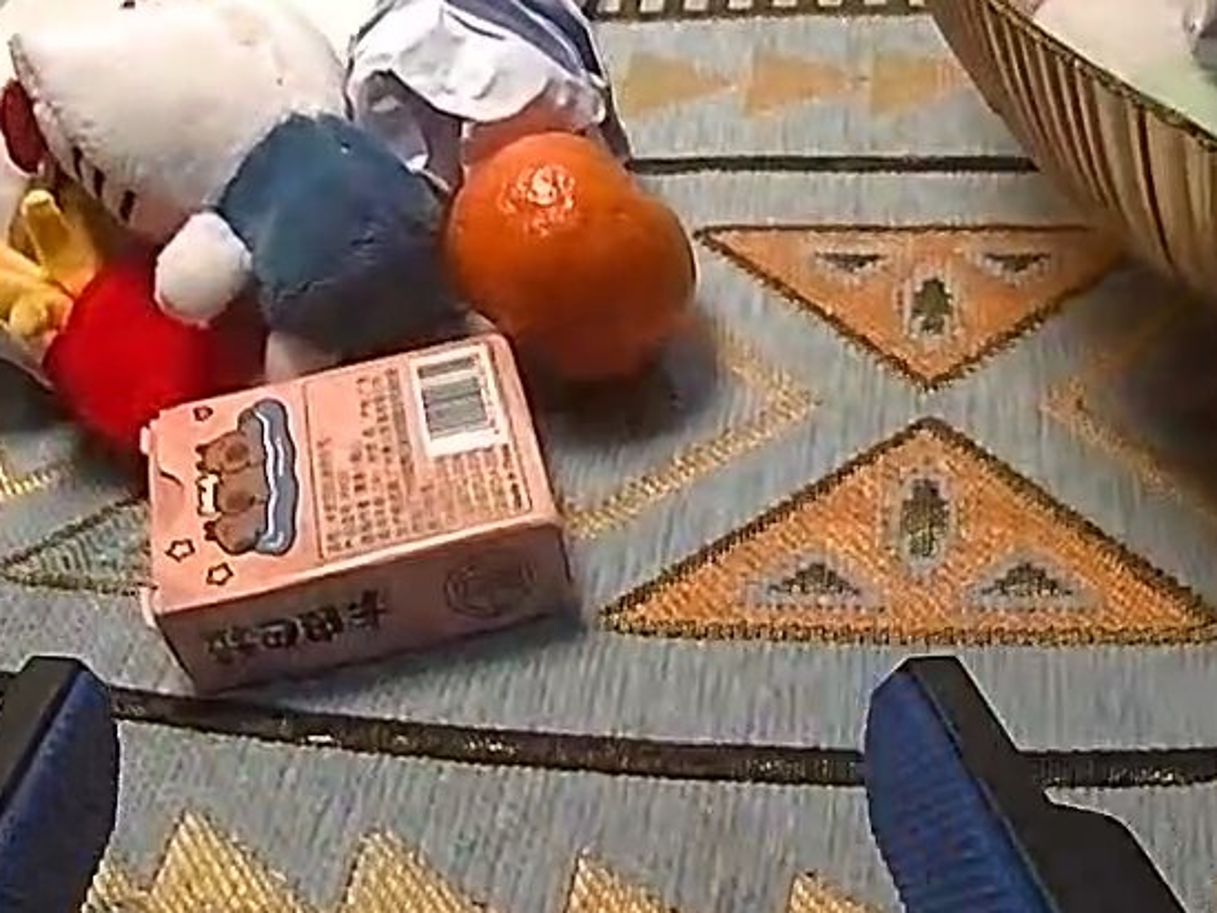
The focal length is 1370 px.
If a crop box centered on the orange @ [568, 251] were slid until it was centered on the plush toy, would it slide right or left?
left

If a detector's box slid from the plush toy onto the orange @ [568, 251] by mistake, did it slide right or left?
right

